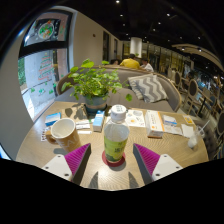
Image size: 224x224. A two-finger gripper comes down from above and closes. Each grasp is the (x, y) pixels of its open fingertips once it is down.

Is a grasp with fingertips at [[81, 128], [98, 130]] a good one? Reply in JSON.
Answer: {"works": false, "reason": "finger_hits_object"}

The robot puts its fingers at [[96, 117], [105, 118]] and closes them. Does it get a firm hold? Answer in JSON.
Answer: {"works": false, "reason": "blocked"}

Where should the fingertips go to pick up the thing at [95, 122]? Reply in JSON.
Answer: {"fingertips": [[91, 122], [107, 124]]}

